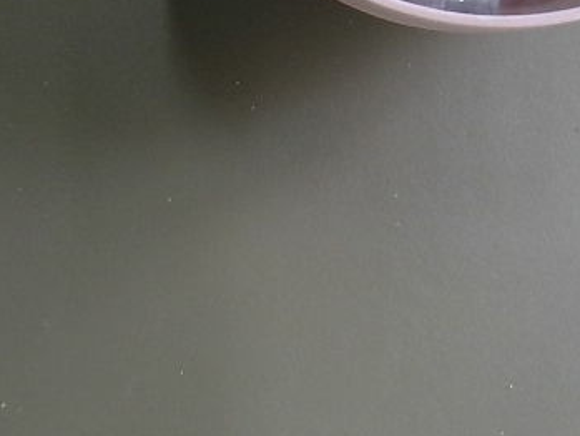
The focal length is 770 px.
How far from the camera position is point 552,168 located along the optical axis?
0.310m

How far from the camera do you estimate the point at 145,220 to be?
1.003 ft

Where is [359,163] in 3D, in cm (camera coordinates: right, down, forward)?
(2.8, -2.2, 30.8)

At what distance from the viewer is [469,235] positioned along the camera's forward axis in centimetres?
30.9

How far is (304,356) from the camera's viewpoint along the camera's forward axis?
12.14 inches

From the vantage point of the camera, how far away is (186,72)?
30.5 centimetres

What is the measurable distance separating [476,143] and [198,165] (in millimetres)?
112

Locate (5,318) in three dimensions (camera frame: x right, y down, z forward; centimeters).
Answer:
(-11.1, 3.9, 30.5)

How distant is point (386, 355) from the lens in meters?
0.309

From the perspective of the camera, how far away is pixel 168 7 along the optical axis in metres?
0.304

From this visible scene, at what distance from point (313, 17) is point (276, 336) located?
0.422ft

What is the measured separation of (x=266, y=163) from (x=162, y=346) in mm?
83

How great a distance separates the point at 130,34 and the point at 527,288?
18.9 cm

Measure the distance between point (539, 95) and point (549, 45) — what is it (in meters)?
0.021

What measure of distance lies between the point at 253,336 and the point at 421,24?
0.144 meters

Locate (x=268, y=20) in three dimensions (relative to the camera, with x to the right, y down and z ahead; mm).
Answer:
(-9, -79, 306)

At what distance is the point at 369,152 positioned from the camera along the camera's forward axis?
1.010 ft

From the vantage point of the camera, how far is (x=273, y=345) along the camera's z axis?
1.010 feet
